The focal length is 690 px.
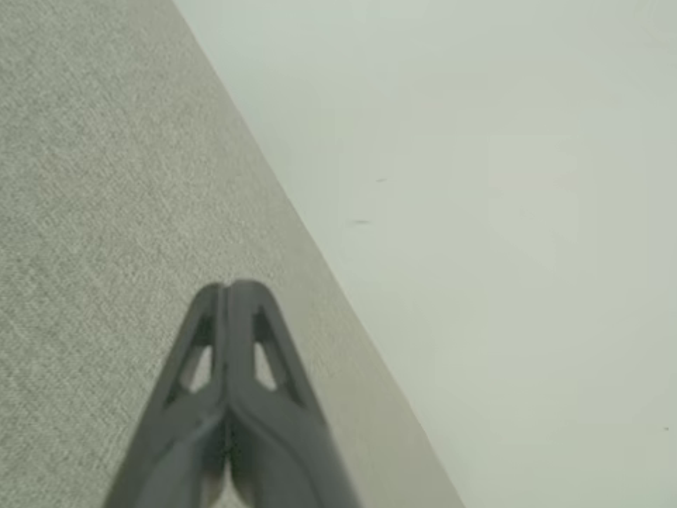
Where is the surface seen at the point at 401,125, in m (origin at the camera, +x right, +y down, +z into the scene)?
(0.051, -0.108, 0.592)

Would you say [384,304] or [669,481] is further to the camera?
[669,481]

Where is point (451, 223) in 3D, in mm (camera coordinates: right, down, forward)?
(99, -28, 637)

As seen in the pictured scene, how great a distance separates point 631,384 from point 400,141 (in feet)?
1.179

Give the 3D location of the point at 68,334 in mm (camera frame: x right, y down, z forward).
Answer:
(-87, 26, 208)

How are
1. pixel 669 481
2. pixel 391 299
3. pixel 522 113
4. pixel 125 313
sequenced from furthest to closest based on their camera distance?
pixel 669 481, pixel 391 299, pixel 522 113, pixel 125 313

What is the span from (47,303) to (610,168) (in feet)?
1.734

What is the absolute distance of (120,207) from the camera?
268mm

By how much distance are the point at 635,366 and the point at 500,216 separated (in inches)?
8.90

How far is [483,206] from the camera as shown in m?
0.631

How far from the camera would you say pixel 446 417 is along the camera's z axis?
2.462 feet

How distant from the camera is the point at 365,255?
65.2 cm

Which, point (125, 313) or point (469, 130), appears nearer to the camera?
point (125, 313)

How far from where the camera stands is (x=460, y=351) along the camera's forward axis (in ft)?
2.322

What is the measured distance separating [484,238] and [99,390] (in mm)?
486

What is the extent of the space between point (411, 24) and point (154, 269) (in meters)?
0.361

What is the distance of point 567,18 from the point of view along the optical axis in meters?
0.556

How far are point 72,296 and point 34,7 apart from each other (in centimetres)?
13.5

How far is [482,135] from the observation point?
59.9 centimetres

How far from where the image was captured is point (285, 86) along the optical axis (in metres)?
0.570

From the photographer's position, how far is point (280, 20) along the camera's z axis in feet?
1.787

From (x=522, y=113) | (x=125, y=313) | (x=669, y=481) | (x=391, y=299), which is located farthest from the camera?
(x=669, y=481)

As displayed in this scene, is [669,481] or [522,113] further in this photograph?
[669,481]
